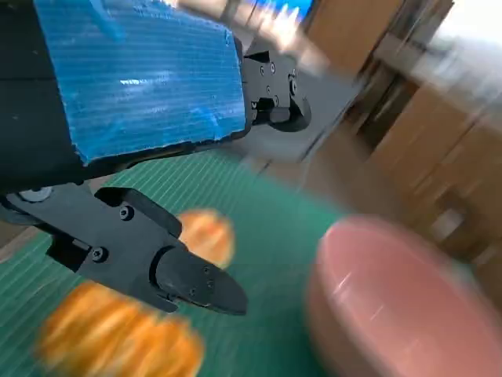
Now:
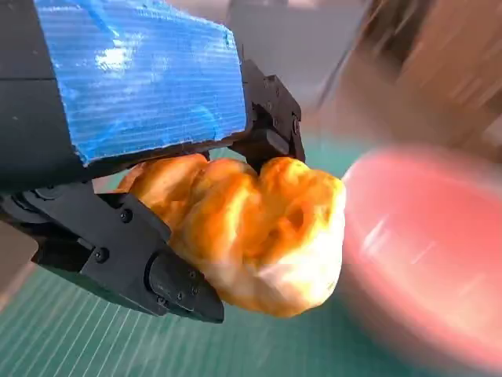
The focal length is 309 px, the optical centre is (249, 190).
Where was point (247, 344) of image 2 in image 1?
[217, 357]
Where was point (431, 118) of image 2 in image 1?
[390, 202]
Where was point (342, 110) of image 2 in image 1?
[315, 173]
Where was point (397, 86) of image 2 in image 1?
[366, 165]
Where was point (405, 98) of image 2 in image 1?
[371, 178]
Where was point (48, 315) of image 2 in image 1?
[34, 287]
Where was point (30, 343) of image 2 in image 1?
[13, 310]
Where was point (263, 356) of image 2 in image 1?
[229, 372]
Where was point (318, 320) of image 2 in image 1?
[282, 350]
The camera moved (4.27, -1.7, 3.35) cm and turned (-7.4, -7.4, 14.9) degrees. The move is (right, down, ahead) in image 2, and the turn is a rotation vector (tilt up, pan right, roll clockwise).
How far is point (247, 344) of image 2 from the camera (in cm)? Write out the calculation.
Same point in image 1: (217, 357)
Lens distortion: small
Without the rotation = (217, 357) rotated by (7.4, 7.4, -14.9) degrees = (294, 307)
Disparity in x = 294 - 247 = 47 px
Pixels from centre = 294 - 249 = 45 px
Depth = (focal length * move right - pixels from centre * move ahead) / disparity = (309 * 4.27 - 45 * 3.35) / 47 = (1319.43 - 150.75) / 47 = 1168.68 / 47 = 24.9 cm
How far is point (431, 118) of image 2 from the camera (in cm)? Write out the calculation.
Same point in image 1: (390, 202)
Lens distortion: small
Without the rotation = (390, 202) rotated by (7.4, 7.4, -14.9) degrees = (436, 117)
Disparity in x = 436 - 431 = 5 px, too small to triangulate
Depth ~ 206.0 cm
